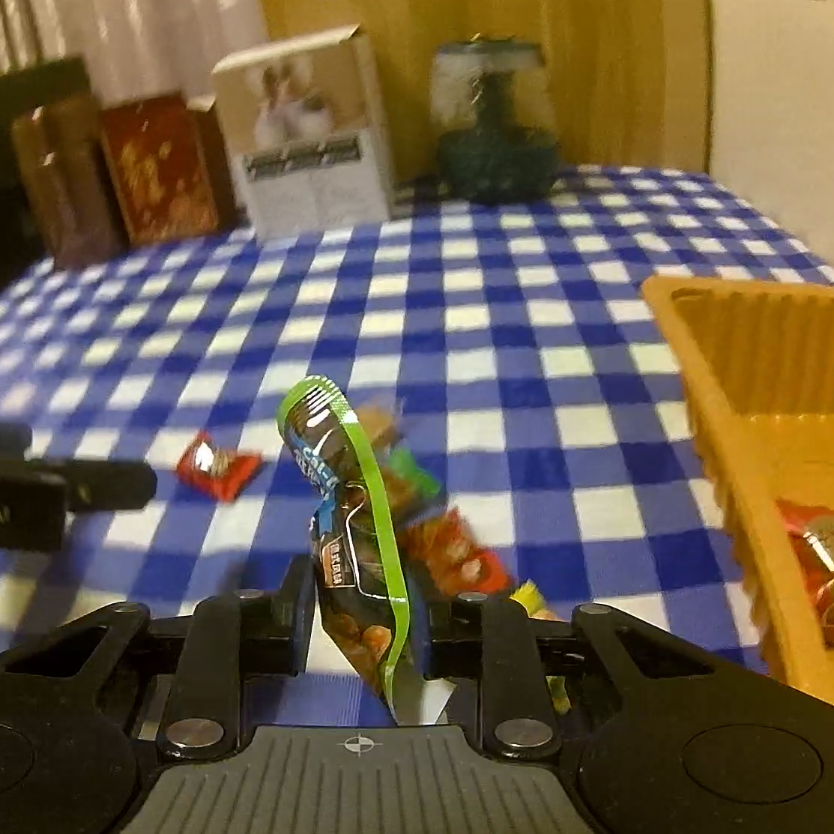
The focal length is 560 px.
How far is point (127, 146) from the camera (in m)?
0.493
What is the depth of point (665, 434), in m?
0.245
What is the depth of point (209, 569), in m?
0.232
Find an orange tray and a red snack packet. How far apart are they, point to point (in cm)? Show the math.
Orange tray: pixel (823, 396), depth ≈ 22.4 cm
Red snack packet: pixel (207, 467), depth ≈ 26.8 cm
Difference in the image plane ≈ 32.6 cm
Depth difference = 26.8 - 22.4 = 4.4 cm
Total distance = √(difference in the image plane² + depth difference²) = √(32.6² + 4.4²) = 32.9 cm
